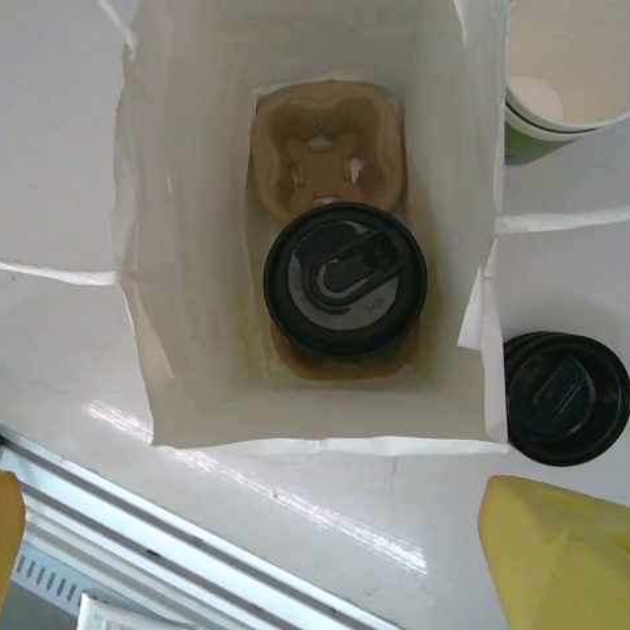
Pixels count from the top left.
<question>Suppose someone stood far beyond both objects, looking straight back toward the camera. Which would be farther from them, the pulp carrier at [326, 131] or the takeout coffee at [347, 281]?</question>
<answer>the takeout coffee</answer>
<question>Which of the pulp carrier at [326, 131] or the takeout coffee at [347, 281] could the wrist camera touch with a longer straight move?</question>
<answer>the pulp carrier</answer>
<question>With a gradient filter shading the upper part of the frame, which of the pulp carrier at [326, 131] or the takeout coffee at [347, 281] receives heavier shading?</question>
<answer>the pulp carrier</answer>
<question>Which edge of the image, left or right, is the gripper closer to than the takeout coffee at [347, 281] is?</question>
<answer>left</answer>
